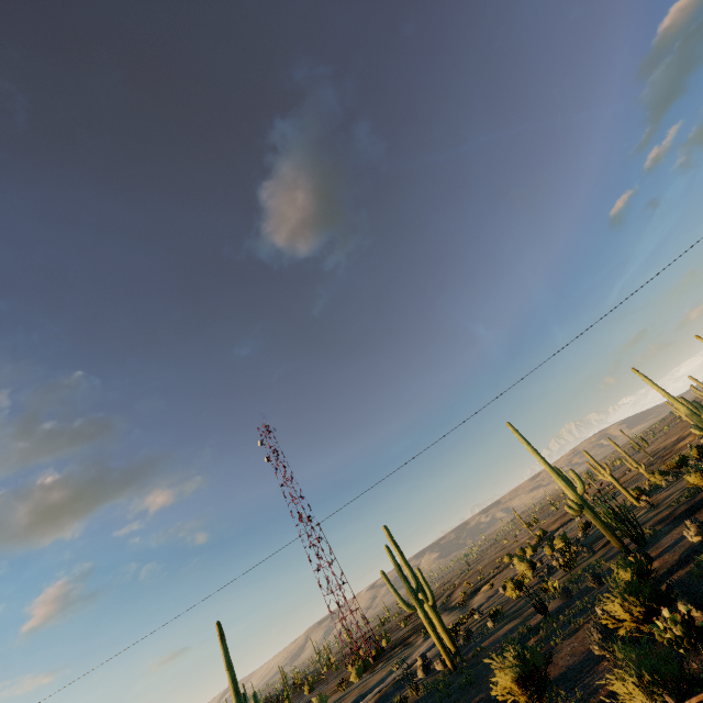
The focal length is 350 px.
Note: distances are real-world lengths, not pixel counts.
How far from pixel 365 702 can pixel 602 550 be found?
25.9 meters

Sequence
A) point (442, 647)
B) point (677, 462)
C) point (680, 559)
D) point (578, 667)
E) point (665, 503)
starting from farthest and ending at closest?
point (677, 462)
point (665, 503)
point (442, 647)
point (680, 559)
point (578, 667)

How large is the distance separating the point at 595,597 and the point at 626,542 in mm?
10092

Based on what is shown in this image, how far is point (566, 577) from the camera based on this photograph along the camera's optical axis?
28016mm

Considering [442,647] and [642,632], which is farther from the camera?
[442,647]

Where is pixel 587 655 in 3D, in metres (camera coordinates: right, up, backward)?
(9.11, -11.74, -13.59)

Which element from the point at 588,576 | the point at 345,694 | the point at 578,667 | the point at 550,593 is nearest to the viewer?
the point at 578,667

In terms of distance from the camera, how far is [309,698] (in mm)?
78938

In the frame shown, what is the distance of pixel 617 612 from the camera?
12062mm

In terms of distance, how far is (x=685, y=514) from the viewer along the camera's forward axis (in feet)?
76.5

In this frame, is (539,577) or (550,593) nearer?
(550,593)

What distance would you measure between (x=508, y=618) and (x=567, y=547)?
14.2 metres

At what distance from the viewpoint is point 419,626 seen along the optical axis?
73.7m

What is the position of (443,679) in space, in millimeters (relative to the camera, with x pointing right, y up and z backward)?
(5724, -20464, -21938)

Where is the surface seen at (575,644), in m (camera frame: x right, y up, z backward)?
(9.70, -12.71, -15.26)

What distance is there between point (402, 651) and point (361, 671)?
22.3ft

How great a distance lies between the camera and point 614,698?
32.9 feet

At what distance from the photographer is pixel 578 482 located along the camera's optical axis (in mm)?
23906

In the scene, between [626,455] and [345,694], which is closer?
[626,455]

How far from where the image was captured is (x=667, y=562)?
1730 cm

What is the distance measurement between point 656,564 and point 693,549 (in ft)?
7.30

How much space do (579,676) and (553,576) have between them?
2424cm

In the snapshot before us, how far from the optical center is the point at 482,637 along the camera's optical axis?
87.2 feet
